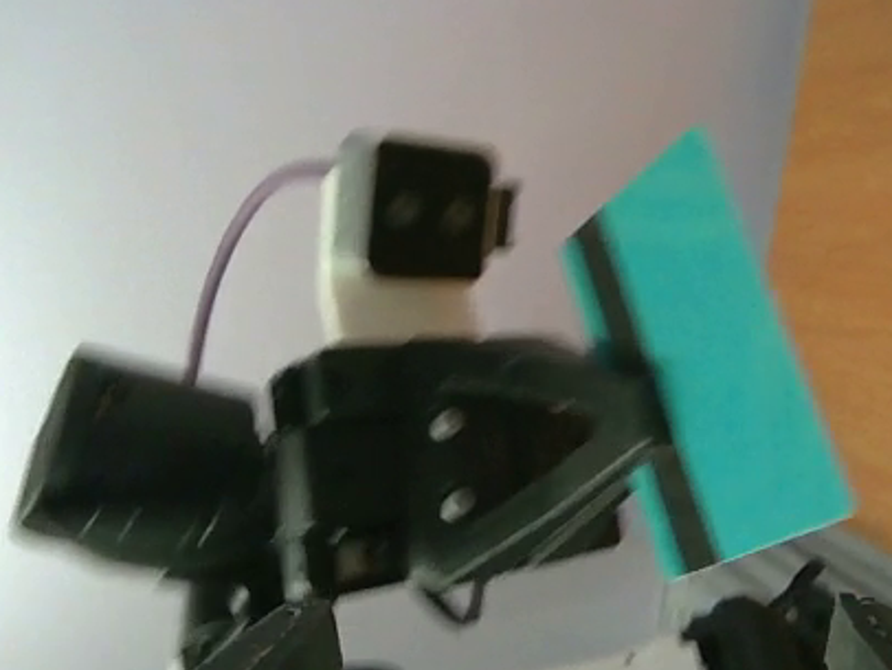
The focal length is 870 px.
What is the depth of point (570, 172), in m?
0.808
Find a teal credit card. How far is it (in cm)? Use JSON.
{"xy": [669, 286], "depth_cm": 18.6}
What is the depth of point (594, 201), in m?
0.822
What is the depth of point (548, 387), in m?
0.202
